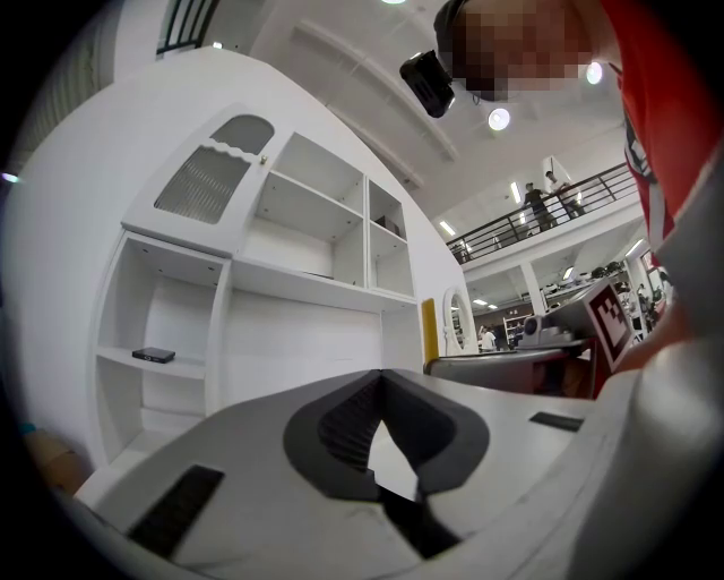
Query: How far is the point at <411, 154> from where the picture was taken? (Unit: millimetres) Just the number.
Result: 3929
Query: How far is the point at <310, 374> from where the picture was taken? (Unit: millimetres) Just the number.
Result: 575
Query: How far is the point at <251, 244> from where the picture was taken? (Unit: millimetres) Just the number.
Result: 554
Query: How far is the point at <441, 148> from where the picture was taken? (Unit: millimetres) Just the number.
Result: 3638
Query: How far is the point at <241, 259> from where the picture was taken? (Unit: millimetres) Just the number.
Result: 326
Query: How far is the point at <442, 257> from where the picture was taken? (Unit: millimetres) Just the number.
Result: 1787
